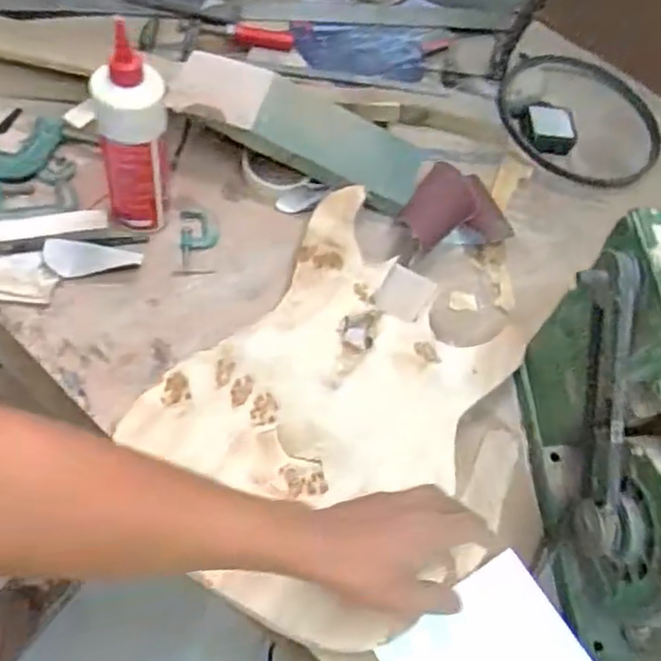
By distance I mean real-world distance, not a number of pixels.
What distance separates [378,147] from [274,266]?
0.714 feet

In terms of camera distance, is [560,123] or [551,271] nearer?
[551,271]

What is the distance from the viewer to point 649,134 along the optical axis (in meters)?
0.918

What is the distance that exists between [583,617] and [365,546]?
9.90 inches

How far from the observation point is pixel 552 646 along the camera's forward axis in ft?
1.843

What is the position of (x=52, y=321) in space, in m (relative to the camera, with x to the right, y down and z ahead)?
(-0.277, -0.009, 0.681)

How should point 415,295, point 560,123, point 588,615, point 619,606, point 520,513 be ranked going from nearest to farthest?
point 619,606 → point 588,615 → point 520,513 → point 415,295 → point 560,123

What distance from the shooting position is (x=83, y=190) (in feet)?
2.490

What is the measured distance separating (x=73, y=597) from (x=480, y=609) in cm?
84.2

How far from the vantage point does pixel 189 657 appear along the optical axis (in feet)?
3.786

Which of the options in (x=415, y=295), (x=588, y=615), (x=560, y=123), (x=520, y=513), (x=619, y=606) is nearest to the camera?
(x=619, y=606)

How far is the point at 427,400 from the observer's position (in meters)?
0.651

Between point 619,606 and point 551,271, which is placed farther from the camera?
point 551,271

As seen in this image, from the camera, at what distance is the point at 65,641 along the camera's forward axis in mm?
1143

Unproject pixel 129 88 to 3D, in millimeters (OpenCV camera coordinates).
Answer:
(-181, -218, 614)

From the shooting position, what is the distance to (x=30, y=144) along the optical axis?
0.781 m

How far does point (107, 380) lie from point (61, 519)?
34.3 cm

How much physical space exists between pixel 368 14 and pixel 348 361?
0.564 metres

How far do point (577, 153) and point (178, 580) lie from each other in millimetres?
942

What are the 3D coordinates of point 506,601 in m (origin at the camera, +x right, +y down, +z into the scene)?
(0.151, 0.231, 0.583)

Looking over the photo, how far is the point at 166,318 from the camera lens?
706 millimetres

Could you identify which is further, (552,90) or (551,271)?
(552,90)

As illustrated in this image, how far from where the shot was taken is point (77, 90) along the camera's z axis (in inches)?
31.91
